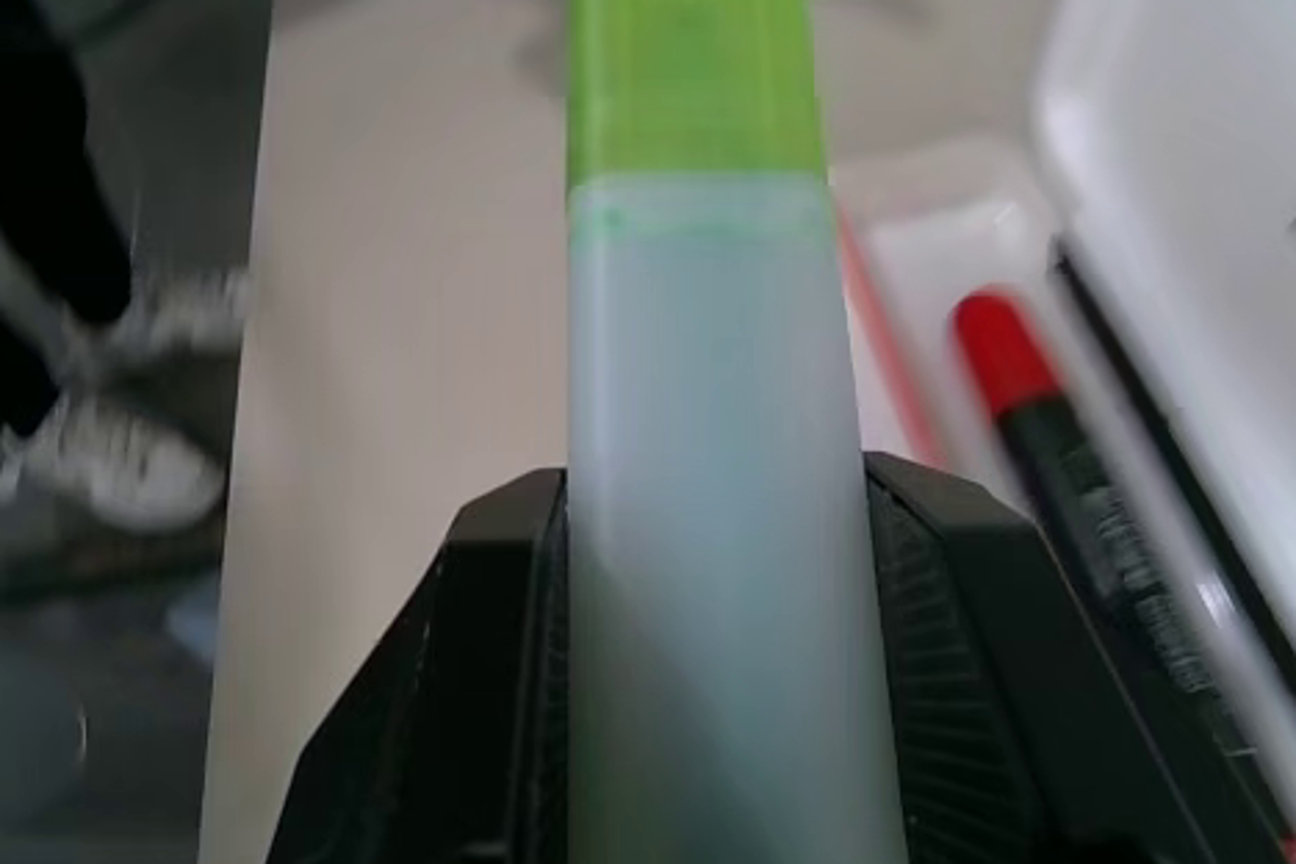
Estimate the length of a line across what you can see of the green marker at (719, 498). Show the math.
Physical size ~ 2.4 cm
Opposite edges: (571, 498), (862, 498)
Size in pixels = 862 - 571 = 291 px
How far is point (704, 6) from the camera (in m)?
0.110
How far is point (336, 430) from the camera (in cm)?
26.6
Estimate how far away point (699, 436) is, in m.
0.091
